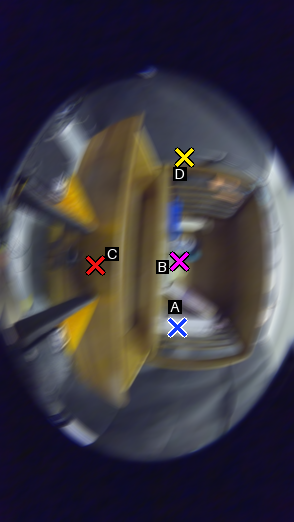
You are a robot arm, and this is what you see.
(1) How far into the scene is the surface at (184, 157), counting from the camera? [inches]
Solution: 31.0 inches
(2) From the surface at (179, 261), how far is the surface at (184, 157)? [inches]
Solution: 37.0 inches
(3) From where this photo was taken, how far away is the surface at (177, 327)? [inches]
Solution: 17.7 inches
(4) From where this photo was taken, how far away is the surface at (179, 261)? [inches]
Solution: 24.3 inches
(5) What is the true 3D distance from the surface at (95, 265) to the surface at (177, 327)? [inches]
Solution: 17.5 inches
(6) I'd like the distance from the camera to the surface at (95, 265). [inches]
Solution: 5.3 inches
